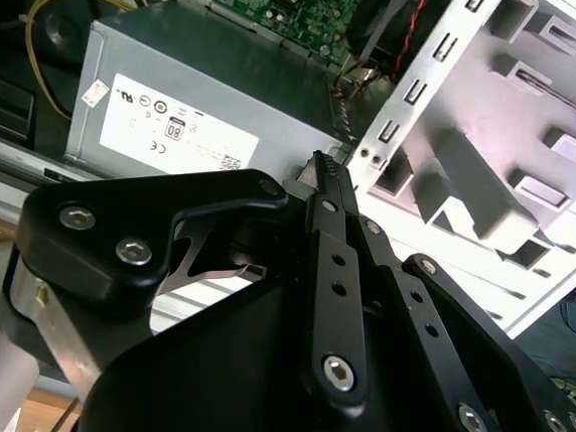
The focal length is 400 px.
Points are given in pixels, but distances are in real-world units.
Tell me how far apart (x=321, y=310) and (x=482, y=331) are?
48 millimetres

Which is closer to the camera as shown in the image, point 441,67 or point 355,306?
point 355,306

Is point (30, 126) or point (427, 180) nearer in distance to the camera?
point (30, 126)

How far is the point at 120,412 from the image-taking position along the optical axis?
0.055 metres

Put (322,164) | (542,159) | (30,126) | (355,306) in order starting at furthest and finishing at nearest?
(542,159) > (30,126) > (322,164) > (355,306)

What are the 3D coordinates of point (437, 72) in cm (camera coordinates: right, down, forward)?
(6.6, -6.3, 17.1)

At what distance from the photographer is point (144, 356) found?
63 mm

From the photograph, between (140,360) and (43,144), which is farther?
(43,144)

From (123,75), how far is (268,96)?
0.073 m

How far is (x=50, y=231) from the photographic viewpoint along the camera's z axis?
73mm

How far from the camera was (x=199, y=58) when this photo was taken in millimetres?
206

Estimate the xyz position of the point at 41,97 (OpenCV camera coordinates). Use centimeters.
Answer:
(-17.8, -8.6, 28.7)

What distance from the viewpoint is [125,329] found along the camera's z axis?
2.94 inches

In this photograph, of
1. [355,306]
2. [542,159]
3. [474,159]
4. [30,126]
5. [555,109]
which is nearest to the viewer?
[355,306]

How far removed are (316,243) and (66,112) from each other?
25.3 centimetres

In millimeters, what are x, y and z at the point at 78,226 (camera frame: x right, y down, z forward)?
(-40, 2, 76)

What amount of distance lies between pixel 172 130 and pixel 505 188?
22.0cm

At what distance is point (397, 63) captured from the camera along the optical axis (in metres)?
0.181

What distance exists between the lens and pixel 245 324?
7.7 centimetres

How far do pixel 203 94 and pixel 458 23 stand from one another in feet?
0.396

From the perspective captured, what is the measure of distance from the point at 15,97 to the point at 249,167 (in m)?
0.130

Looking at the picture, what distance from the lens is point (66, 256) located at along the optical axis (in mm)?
71

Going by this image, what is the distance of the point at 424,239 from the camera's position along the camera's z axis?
433mm
